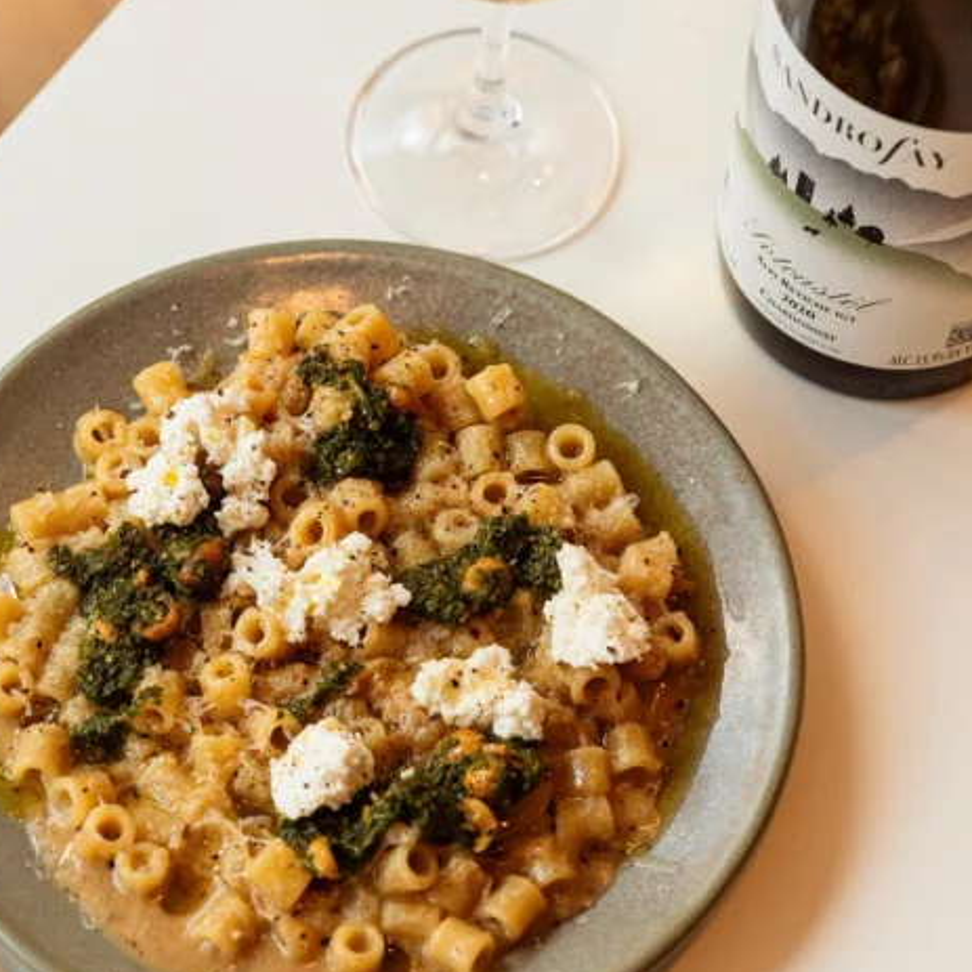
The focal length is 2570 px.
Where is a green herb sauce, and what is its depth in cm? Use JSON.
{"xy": [425, 798], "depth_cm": 64.7}
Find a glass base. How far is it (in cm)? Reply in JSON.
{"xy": [488, 171], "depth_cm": 79.6}
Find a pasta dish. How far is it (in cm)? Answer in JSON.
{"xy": [332, 666], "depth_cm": 67.9}
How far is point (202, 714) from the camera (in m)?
0.680
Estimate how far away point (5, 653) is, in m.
0.688
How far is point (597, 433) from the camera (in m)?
0.719
